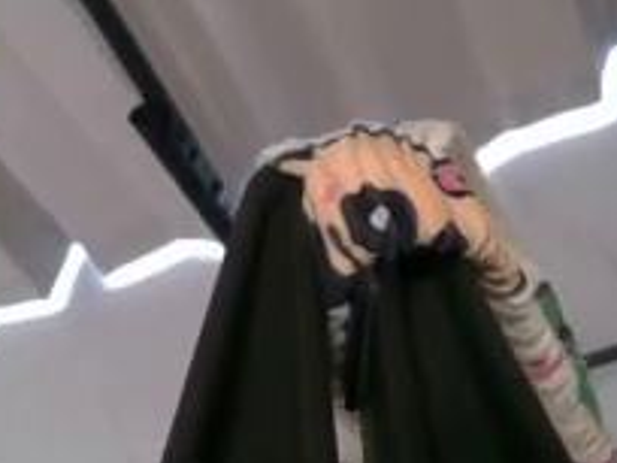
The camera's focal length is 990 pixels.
Query: Range to the surface at (x=167, y=373)?
(A) 156 cm (B) 81 cm
Result: (A)
Query: Say the depth of the surface at (x=291, y=65).
(A) 922 cm (B) 142 cm (C) 265 cm (D) 494 cm
Result: (B)
Query: Depth to the surface at (x=134, y=419), please.
(A) 55 cm (B) 155 cm (C) 260 cm (D) 92 cm
Result: (B)
Query: Find the real distance, not the image one, between the surface at (x=167, y=373) and the surface at (x=134, y=419).
(A) 3 cm (B) 5 cm (C) 16 cm (D) 9 cm
Result: (D)
Query: I'd like the distance from the camera to the surface at (x=536, y=1).
(A) 93 cm (B) 139 cm (C) 312 cm (D) 209 cm
Result: (B)
Query: Give the 3D distance separating the surface at (x=358, y=46) and the surface at (x=536, y=1).
(A) 45 cm (B) 25 cm (C) 78 cm (D) 15 cm
Result: (B)
Query: Estimate the camera's range to the surface at (x=545, y=86).
(A) 77 cm (B) 152 cm
Result: (B)
